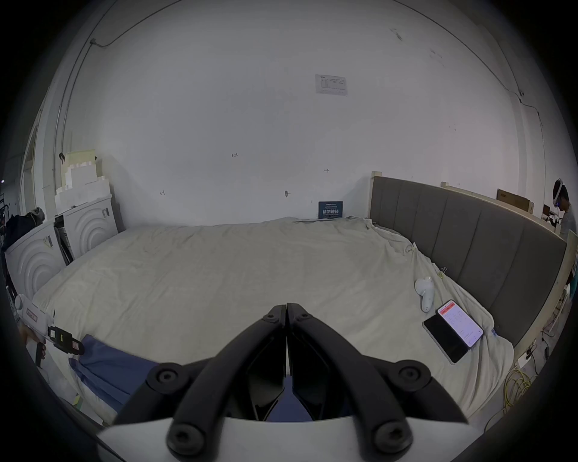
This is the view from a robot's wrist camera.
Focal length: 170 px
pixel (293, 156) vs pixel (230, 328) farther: pixel (293, 156)
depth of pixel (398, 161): 1.068 m
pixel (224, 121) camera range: 0.946 m
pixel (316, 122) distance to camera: 0.977 m
